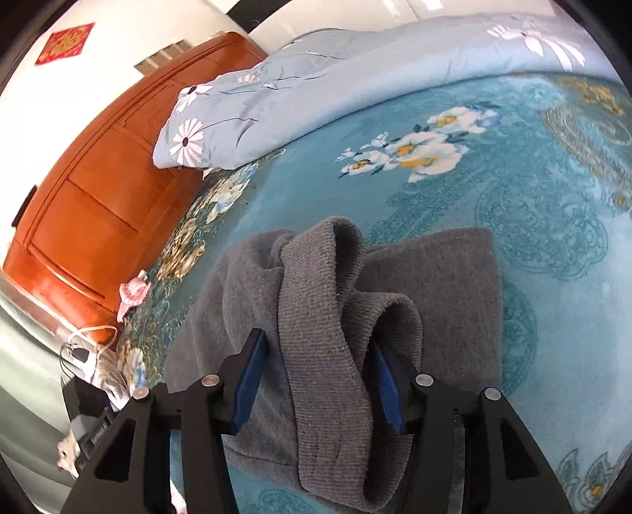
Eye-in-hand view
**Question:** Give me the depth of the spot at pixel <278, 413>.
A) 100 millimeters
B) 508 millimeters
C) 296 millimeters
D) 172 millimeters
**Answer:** A) 100 millimeters

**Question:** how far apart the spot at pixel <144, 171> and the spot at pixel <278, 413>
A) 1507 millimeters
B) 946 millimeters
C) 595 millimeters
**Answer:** B) 946 millimeters

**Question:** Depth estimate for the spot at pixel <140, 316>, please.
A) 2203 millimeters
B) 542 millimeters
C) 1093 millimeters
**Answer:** B) 542 millimeters

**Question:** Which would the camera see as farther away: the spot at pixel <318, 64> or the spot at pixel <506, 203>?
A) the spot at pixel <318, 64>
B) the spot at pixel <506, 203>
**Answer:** A) the spot at pixel <318, 64>

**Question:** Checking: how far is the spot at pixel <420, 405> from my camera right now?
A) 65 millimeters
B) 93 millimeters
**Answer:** A) 65 millimeters

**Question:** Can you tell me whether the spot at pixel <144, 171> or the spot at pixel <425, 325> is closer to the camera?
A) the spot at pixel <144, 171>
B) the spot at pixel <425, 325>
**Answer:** B) the spot at pixel <425, 325>

